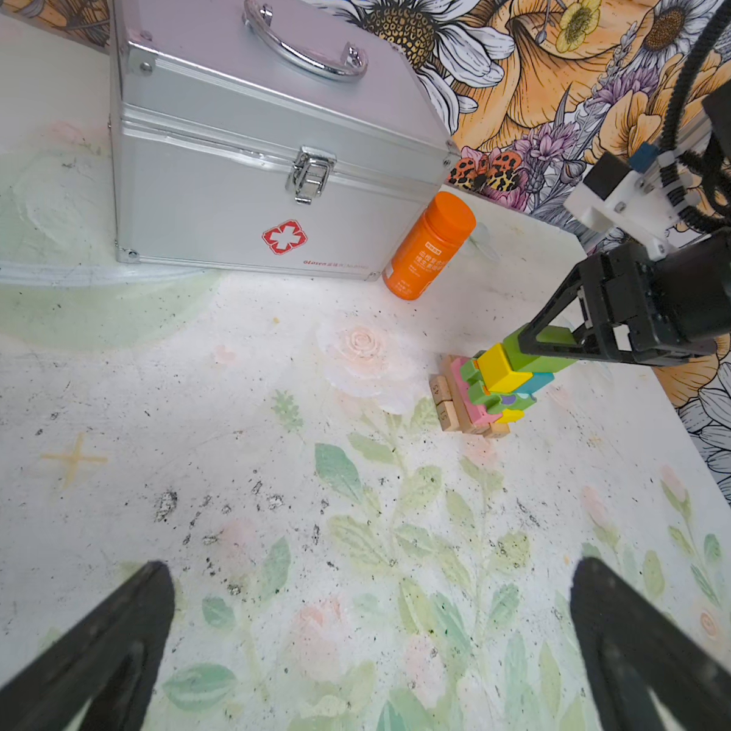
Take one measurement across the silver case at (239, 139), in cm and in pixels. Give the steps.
Actual size ≈ 25.0 cm
Edge pixels: (112, 139), (449, 139)
Size in pixels = 449 − 112 = 337 px
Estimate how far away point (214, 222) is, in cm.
32.5
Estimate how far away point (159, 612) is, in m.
0.09
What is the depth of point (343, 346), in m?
0.40
